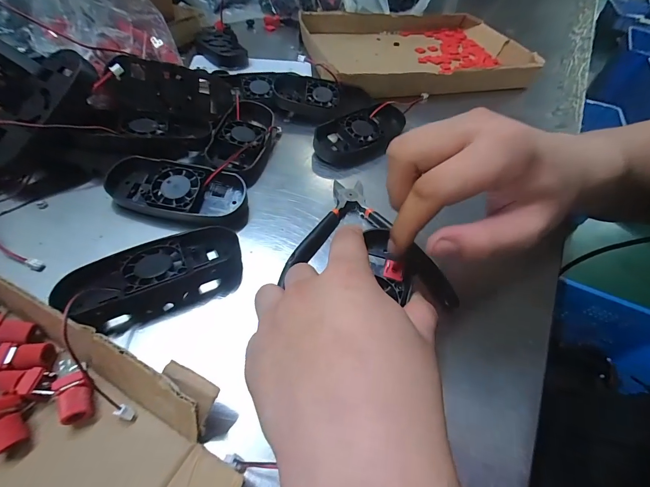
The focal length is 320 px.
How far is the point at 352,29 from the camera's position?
0.561m

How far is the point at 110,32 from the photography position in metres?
0.307

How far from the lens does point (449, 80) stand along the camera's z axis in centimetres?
42.6

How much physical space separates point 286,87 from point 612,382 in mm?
1158

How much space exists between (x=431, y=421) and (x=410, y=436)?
0.038 feet

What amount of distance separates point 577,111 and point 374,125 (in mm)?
316

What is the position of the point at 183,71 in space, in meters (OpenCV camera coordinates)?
(-0.142, -0.173, 0.324)

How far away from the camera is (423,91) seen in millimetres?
431

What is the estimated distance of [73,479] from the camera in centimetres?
15.6

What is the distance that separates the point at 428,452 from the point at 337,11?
2.050 feet

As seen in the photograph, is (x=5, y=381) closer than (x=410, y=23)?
Yes

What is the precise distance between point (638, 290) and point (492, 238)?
3.191 feet

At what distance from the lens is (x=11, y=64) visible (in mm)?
279

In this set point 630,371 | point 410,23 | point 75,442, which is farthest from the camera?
point 630,371

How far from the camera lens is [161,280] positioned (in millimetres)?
208

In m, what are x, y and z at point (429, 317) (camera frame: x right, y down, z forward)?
(0.059, 0.042, 0.180)

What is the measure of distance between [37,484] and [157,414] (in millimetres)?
56

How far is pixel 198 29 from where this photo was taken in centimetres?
49.7

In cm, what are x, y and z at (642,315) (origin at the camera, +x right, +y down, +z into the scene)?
(82.2, 18.7, 83.2)

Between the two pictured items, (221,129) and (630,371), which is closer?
(221,129)

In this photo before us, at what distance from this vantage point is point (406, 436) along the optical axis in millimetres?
111

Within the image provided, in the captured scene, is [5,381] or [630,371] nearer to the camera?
[5,381]

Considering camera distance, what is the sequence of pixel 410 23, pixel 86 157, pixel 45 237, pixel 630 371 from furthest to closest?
pixel 630 371 > pixel 410 23 > pixel 86 157 > pixel 45 237
